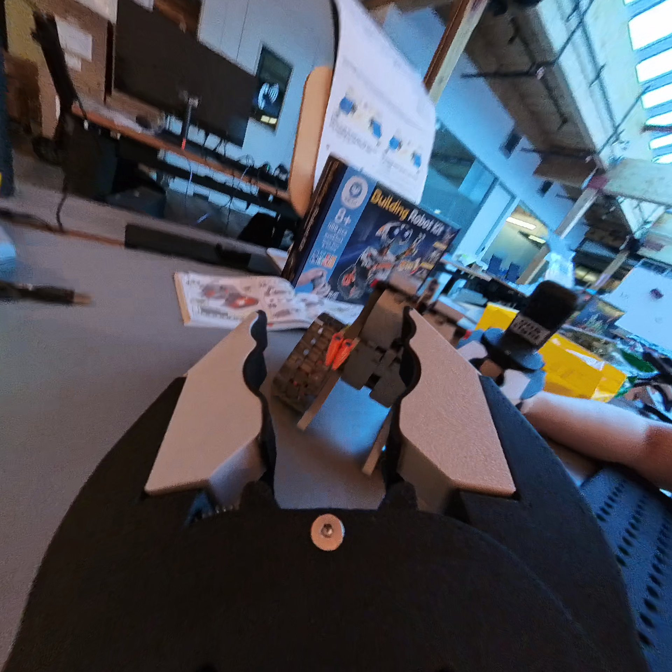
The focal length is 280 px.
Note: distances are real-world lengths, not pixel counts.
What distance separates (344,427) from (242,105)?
1.714 meters

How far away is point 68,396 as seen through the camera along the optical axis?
193mm

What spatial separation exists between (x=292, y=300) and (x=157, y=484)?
38.0 cm

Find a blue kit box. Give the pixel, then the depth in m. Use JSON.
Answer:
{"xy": [371, 247], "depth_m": 0.519}

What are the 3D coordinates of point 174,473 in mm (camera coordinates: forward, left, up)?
(64, 37, -31)

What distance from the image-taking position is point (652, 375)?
92.8 centimetres

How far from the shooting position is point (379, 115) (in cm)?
53.5

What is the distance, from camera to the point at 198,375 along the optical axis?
92mm

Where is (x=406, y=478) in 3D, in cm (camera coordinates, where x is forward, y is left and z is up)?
(7.2, -1.8, -3.7)

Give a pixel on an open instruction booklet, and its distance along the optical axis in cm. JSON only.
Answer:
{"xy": [232, 301], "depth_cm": 39.0}

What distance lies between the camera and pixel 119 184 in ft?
4.818

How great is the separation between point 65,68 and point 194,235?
1.664 metres

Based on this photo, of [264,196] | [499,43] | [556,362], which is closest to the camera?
[556,362]

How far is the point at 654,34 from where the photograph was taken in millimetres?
3752

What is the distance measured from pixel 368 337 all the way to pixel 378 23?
16.638ft

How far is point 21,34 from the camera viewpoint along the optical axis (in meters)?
2.796

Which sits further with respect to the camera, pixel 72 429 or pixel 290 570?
pixel 72 429

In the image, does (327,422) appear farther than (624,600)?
Yes

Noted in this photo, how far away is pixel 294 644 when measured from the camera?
1.53 inches
